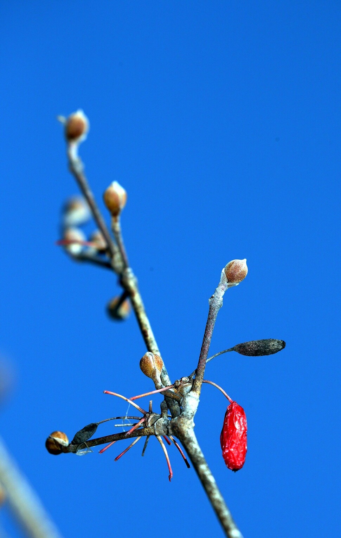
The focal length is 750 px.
the flower bud at (115, 198) depth value: 0.146 metres
the wrinkled red fruit real width: 0.006 metres
3D distance between the thin twig at (120, 270) and the tree branch at (208, 333): 0.027 metres
larger item between the thin twig at (120, 270) and the tree branch at (208, 333): the thin twig
the dark seed pod at (259, 347) width (real): 0.004 metres
the thin twig at (120, 270) distance from lens: 0.145 metres
the dark seed pod at (259, 347) tip-to-tip length: 0.012 metres
